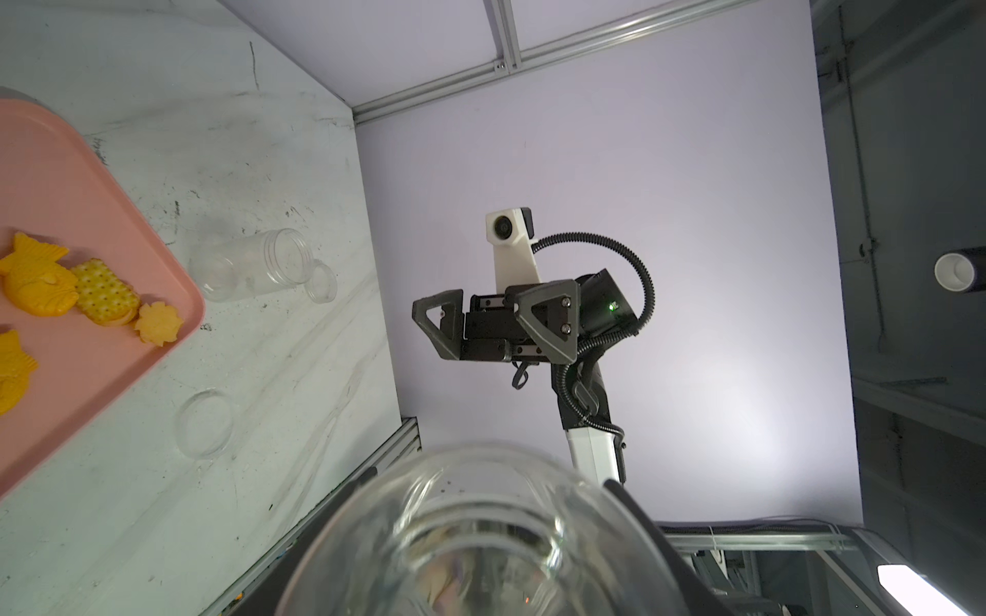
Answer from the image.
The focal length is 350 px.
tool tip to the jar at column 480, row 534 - 2 cm
